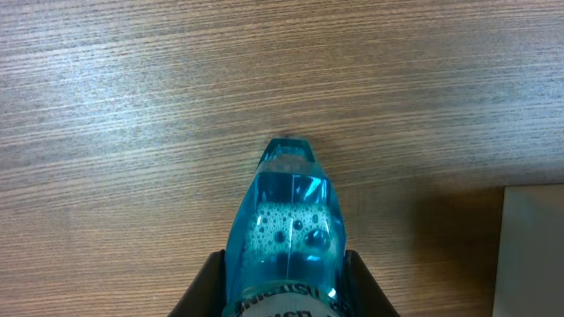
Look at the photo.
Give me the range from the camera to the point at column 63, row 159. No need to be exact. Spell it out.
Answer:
Two hundred thirteen millimetres.
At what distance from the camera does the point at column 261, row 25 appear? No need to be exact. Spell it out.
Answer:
Two hundred one millimetres.
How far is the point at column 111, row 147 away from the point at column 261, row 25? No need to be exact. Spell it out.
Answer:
One hundred twenty-five millimetres.
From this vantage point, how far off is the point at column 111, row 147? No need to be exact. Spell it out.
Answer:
Two hundred thirteen millimetres.
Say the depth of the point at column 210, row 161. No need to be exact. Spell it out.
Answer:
Two hundred seventeen millimetres.
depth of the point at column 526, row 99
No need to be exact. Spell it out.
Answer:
Two hundred fifteen millimetres.
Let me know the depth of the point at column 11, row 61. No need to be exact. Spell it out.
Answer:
Two hundred millimetres.
